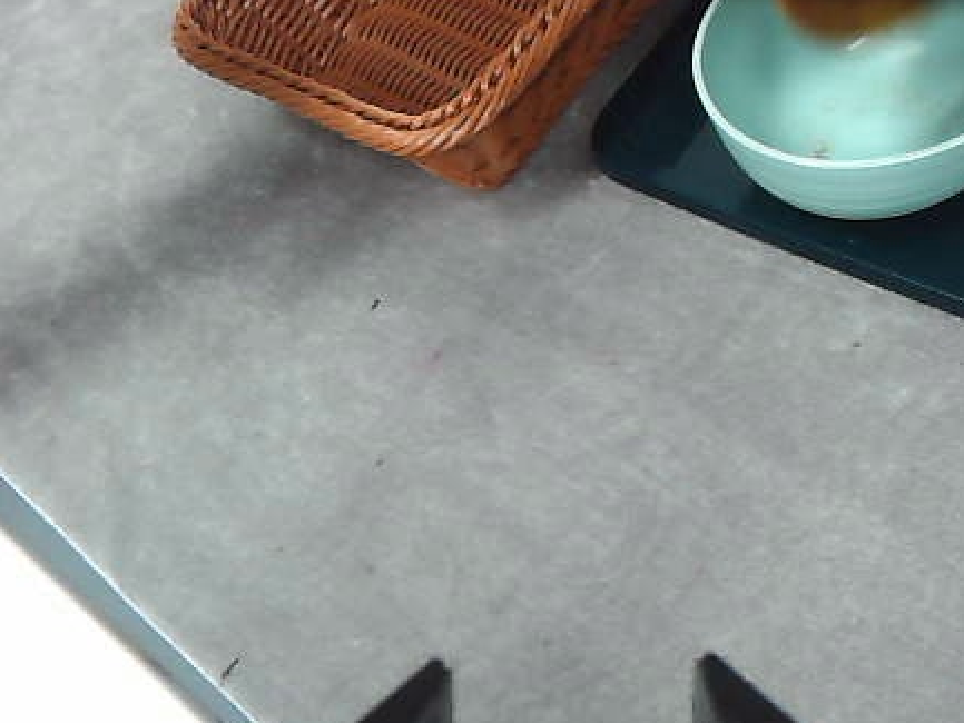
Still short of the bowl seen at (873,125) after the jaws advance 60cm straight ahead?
Nope

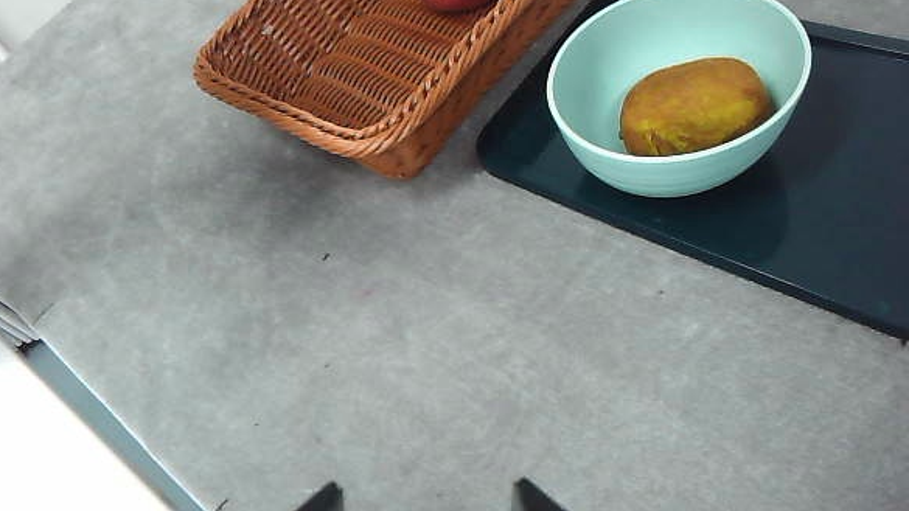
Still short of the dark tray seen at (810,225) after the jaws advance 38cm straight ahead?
Nope

